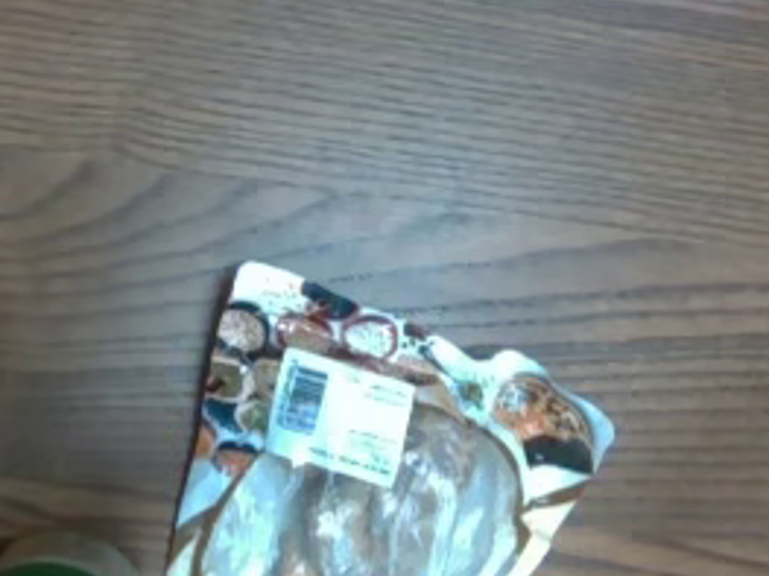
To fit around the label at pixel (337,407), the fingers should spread 4.8 centimeters.
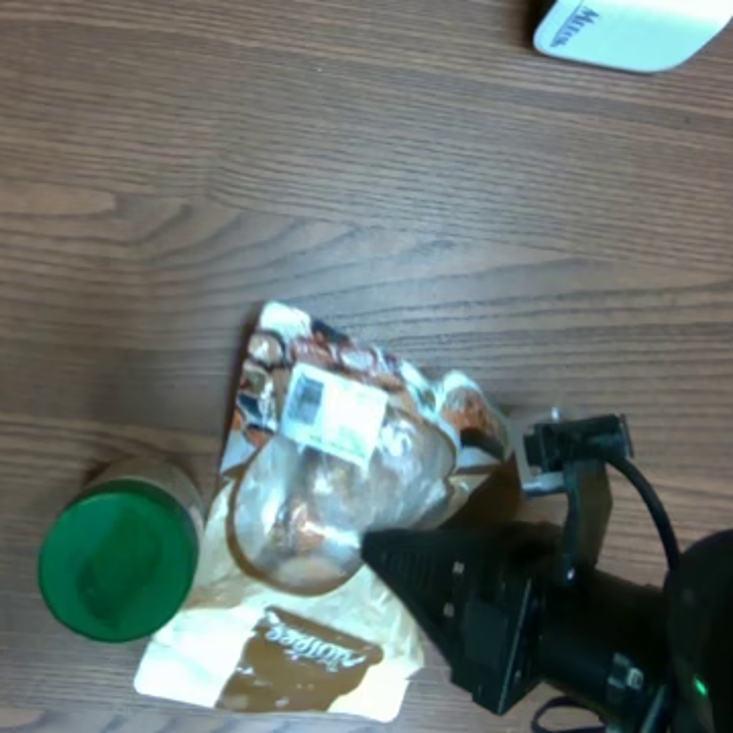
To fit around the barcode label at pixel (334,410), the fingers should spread 5.1 centimeters.
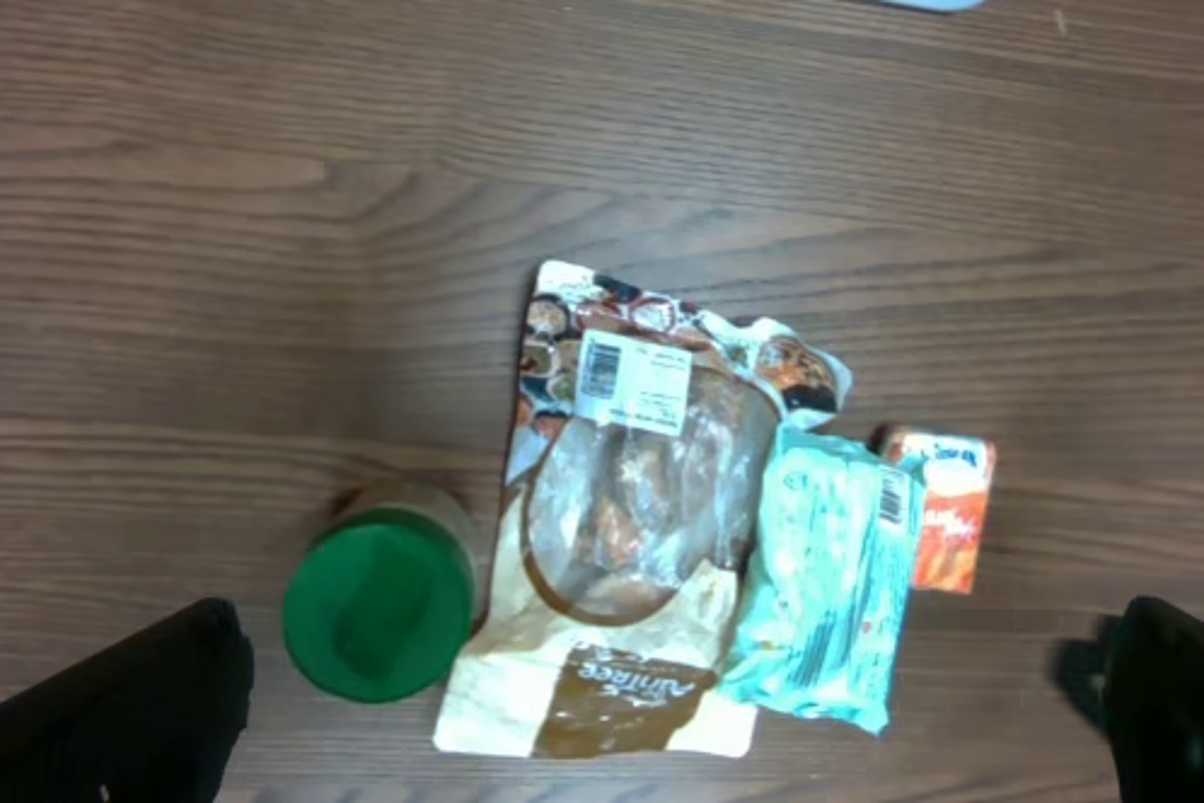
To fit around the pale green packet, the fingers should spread 7.0 centimeters.
